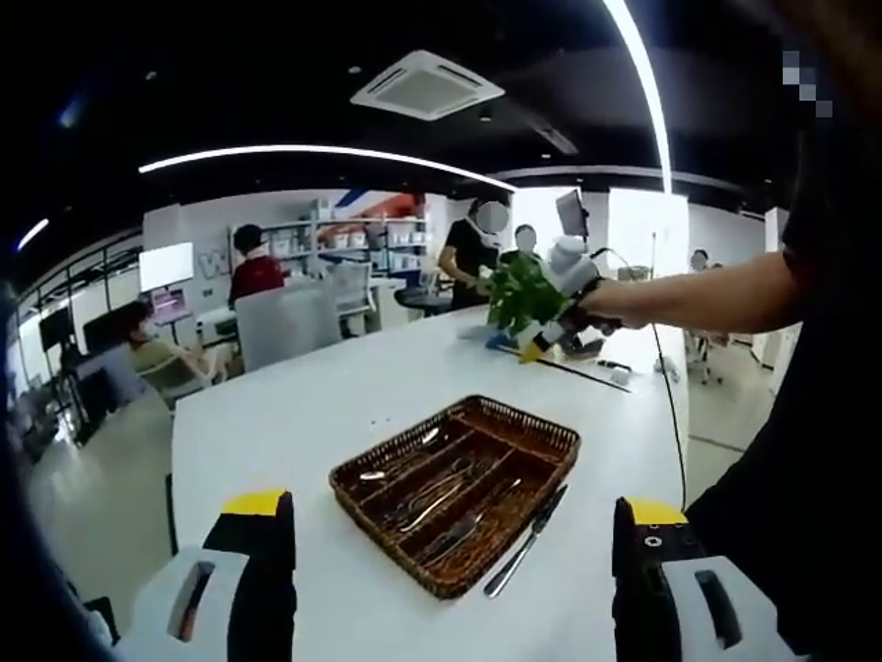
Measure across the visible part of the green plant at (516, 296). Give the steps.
Actual span ≈ 20.2 cm
Opposite edges: (496, 270), (535, 320)
Apparent span = √((535 - 496)² + (320 - 270)²) = 63 px
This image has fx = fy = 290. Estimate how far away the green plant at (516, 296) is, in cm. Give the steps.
Depth = focal length × actual span / apparent span = 290 × 20.2 / 63 = 93.0 cm
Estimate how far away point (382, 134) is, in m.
3.04
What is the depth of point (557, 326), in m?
0.38
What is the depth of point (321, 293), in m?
1.16
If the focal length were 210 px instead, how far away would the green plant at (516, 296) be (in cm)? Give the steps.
Depth = focal length × actual span / apparent span = 210 × 20.2 / 63 = 67.3 cm
